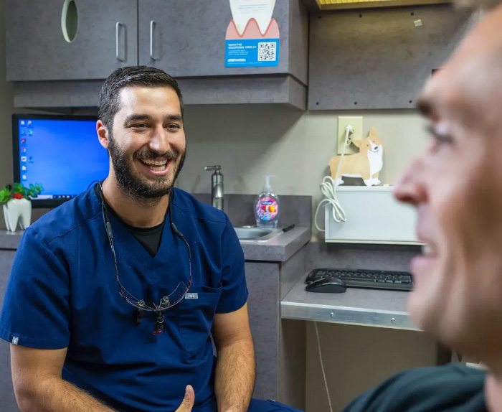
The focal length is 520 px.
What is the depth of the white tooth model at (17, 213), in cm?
177.8
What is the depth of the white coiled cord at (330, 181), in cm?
188.8
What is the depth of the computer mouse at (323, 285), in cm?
163.7
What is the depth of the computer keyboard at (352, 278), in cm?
171.2
